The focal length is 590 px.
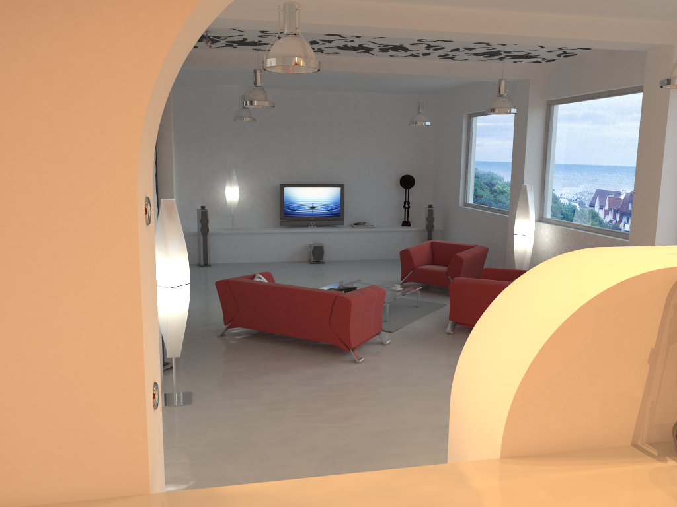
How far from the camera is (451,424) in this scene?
8.99 feet

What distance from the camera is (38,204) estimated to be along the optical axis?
70.4 inches

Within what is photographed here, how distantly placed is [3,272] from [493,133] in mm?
9717

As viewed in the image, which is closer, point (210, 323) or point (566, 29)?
point (566, 29)

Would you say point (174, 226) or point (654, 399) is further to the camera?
point (174, 226)

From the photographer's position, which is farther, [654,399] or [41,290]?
[654,399]

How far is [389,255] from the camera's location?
12501 millimetres

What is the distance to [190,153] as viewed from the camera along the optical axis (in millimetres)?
11902

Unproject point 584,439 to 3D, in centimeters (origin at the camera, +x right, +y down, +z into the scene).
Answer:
(98, 75, 234)

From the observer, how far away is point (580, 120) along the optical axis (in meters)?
7.97

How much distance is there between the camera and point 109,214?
72.3 inches

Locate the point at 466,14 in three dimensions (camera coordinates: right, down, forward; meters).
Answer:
(1.18, -2.21, 5.41)

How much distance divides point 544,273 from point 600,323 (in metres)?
0.41

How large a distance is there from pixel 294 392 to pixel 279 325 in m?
1.29

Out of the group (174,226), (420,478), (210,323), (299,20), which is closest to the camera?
(420,478)

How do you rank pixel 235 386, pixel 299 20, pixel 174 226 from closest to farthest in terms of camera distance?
1. pixel 299 20
2. pixel 174 226
3. pixel 235 386

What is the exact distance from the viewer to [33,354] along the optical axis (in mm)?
1858

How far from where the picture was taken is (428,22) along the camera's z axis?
535 cm

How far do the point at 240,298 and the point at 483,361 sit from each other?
4535 mm

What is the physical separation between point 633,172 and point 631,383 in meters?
5.42

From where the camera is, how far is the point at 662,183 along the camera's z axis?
6.13m

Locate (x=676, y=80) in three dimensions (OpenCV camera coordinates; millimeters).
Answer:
(2487, -1274, 4320)

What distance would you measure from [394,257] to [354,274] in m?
1.99
